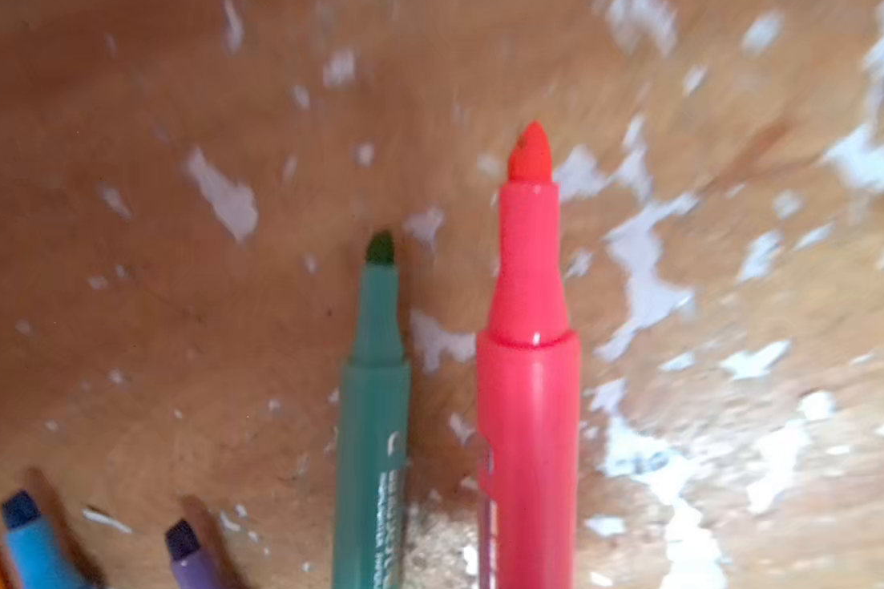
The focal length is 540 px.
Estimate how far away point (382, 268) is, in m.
0.113
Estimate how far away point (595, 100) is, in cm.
11.7
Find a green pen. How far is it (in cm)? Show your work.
Pixel: (371, 511)
Opposite edges: (336, 510), (402, 513)
Size in pixels = √((402 − 336)² + (513 − 510)²) = 66 px
Real size ≈ 1.5 cm
Depth = focal length × real size / size in pixels = 540 × 1.5 / 66 = 12.3 cm
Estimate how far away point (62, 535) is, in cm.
13.4
